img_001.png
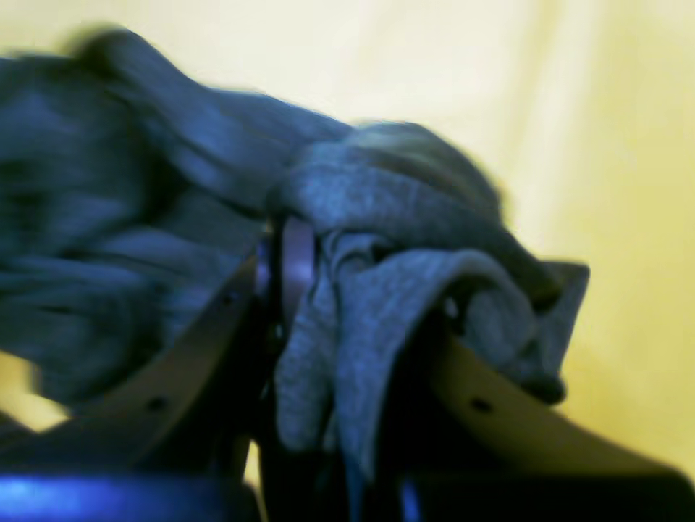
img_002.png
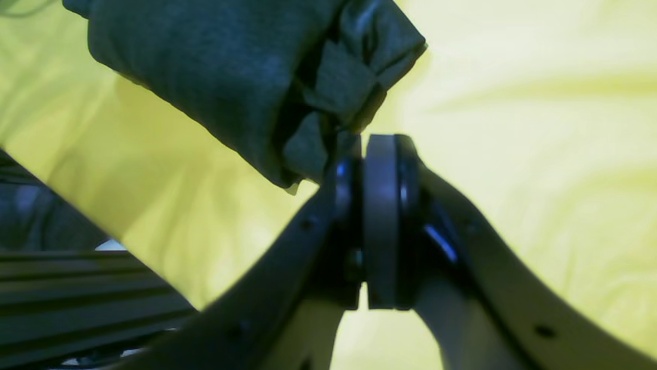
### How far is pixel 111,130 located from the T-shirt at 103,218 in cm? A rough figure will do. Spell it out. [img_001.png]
five centimetres

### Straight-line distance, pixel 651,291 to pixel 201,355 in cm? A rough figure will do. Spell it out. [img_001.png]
twenty-two centimetres

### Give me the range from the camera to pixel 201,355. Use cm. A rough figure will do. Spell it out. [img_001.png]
seven centimetres

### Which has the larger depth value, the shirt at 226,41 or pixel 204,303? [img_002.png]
pixel 204,303

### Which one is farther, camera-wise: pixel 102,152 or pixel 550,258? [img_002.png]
pixel 102,152

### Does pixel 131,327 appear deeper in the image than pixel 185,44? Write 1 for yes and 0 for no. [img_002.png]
1

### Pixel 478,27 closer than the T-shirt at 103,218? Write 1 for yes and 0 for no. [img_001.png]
0

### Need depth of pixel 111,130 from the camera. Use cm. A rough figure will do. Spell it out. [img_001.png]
twenty centimetres

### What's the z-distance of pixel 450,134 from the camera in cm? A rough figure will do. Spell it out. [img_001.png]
twenty-three centimetres

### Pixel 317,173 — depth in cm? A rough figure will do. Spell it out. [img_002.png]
twenty-three centimetres

